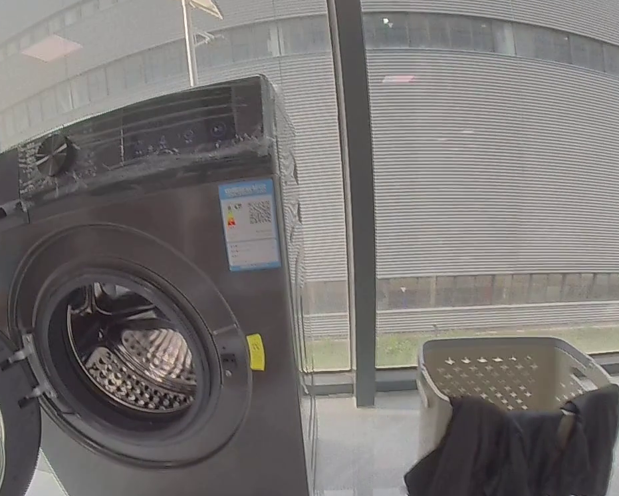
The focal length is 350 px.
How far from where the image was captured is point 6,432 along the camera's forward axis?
1.289 ft

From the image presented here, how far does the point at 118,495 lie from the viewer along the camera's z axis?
0.532 meters

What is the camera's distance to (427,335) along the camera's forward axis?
1.139m

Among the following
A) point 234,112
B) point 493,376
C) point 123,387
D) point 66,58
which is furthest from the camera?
point 66,58

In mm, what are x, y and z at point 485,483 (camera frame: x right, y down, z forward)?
(316, 386, 464)

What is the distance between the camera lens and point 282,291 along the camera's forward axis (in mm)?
441

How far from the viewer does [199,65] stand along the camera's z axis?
3.280 ft

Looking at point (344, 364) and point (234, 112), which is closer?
point (234, 112)

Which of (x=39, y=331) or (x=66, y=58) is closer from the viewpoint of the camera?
(x=39, y=331)

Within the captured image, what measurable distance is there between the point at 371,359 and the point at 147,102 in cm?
86.9

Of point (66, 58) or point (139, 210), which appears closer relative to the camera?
point (139, 210)

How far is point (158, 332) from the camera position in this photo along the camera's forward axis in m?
0.753

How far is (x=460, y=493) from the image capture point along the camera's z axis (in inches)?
17.66

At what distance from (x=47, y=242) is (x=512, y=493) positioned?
2.853 ft

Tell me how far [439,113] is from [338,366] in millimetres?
880

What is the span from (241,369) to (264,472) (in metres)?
0.209

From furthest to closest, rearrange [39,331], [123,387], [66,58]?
[66,58] > [123,387] > [39,331]

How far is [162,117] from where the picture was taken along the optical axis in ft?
1.327

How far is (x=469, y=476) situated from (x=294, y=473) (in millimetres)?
301

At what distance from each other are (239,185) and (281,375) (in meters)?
0.263

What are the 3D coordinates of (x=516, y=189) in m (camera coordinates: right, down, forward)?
(0.654, -0.213, 1.039)

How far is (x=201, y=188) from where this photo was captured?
0.418m

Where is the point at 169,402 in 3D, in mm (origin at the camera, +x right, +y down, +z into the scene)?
(-267, 281, 574)
